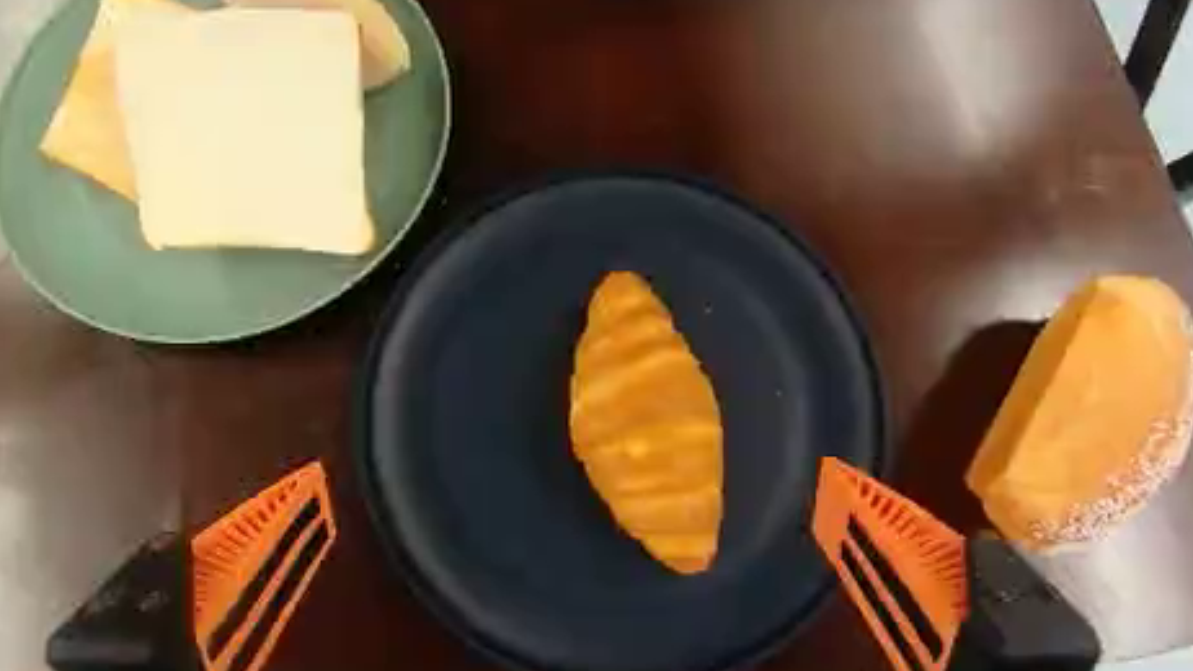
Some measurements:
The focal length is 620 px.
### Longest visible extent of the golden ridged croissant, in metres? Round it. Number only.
0.12

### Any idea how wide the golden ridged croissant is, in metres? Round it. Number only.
0.07

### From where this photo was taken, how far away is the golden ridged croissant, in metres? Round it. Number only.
0.27

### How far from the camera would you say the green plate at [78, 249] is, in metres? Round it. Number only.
0.33

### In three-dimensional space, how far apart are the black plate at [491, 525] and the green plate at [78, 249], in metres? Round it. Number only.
0.27

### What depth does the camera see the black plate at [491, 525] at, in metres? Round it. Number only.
0.30

